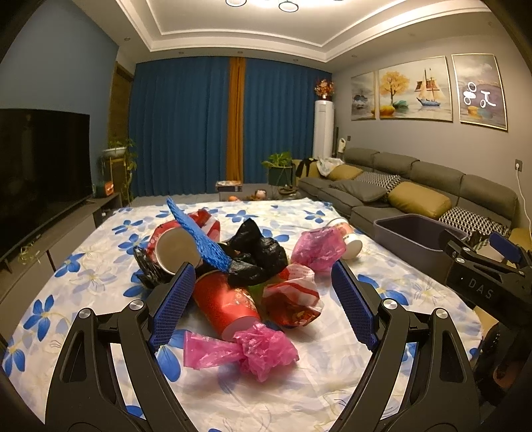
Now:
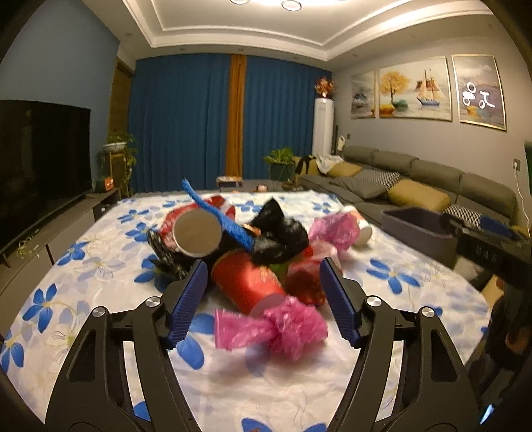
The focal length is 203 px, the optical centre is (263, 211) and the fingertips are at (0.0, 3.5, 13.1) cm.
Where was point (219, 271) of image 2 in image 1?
[198, 289]
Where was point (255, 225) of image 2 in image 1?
[233, 245]
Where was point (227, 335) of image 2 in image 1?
[195, 355]
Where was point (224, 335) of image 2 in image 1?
[192, 355]
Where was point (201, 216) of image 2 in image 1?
[183, 234]
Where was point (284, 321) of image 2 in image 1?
[249, 346]
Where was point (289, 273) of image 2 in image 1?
[265, 294]
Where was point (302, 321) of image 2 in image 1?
[268, 347]
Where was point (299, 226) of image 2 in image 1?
[277, 247]
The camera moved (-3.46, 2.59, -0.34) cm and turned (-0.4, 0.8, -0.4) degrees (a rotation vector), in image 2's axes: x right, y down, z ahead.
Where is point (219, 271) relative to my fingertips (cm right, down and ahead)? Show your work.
Match in image 1: (198, 289)
Lens distortion: too large to triangulate
Estimated depth ≈ 24.1 cm
Right of the camera ≈ -5.5 cm
Down from the camera ≈ 7.4 cm
From the fingertips = (right, down, depth) − fingertips = (-5.5, 7.4, 24.1) − (0.0, 3.5, 13.1) = (-5.5, 3.9, 11.0) cm
Is that point where the fingertips would close? no
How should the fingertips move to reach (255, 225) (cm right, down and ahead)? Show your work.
Match in image 1: (233, 245)
Lens distortion: small
With the camera's turn undone = (233, 245) rotated by (0.4, -0.8, 0.4) degrees = (230, 243)
Parallax in x = 230 − 255 = -25 px
Pixels from centre = 230 − 263 = -33 px
Depth = (focal length × move right − pixels from centre × move ahead) / parallax = (203 × (-3.46) − (-33) × (-0.34)) / (-25) = (-702.38 − 11.22) / (-25) = -713.6 / (-25) = 28.5 cm
Right of the camera = (x − centre x) × depth / focal length = (255 − 263) × 28.5 / 203 = -1.1 cm
Down from the camera = (y − centre y) × depth / focal length = (225 − 211) × 28.5 / 203 = 2.0 cm
From the fingertips = (right, down, depth) − fingertips = (-1.1, 2.0, 28.5) − (0.0, 3.5, 13.1) = (-1.1, -1.5, 15.4) cm
Is that point where the fingertips would close? no
